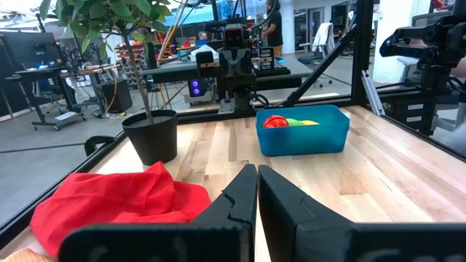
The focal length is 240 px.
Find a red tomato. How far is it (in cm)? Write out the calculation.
Pixel: (275, 121)
Edges: (265, 121), (287, 121)
Size in pixels = 287 - 265 = 22 px
Actual size ≈ 4.9 cm
Depth = focal length × actual size / size in pixels = 240 × 4.9 / 22 = 53.5 cm
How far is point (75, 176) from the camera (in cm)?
37.5
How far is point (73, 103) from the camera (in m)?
4.170
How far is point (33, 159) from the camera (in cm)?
280.4
